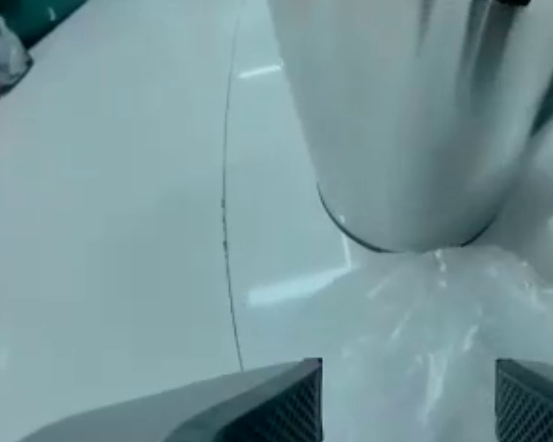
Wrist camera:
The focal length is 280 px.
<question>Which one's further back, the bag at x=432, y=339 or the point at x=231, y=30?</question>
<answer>The point at x=231, y=30 is more distant.</answer>
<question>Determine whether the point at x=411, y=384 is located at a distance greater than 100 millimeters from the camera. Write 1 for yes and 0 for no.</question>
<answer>1</answer>
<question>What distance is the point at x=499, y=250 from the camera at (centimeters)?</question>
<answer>Its depth is about 26.0 centimeters.</answer>
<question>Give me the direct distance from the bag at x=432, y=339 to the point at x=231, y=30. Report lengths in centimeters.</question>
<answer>It comes to 74.8 centimeters.</answer>
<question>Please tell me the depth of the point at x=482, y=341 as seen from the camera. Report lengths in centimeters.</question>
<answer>Looks like 22.8 centimeters.</answer>
